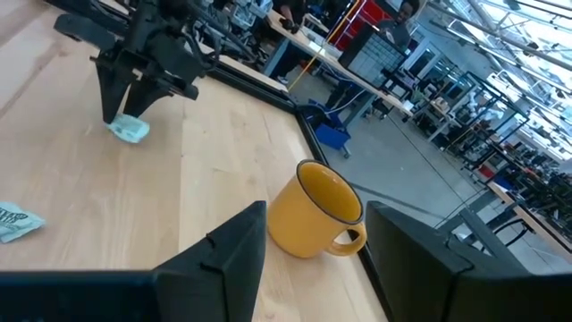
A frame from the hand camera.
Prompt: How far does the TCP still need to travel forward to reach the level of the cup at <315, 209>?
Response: Projected onto the approach axis, the distance from the fingertips to the cup at <315, 209> comes to 21.2 cm.

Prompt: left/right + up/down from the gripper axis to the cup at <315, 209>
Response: The sideways and vertical offset from the gripper's axis to the cup at <315, 209> is 2.2 cm right and 12.1 cm down.

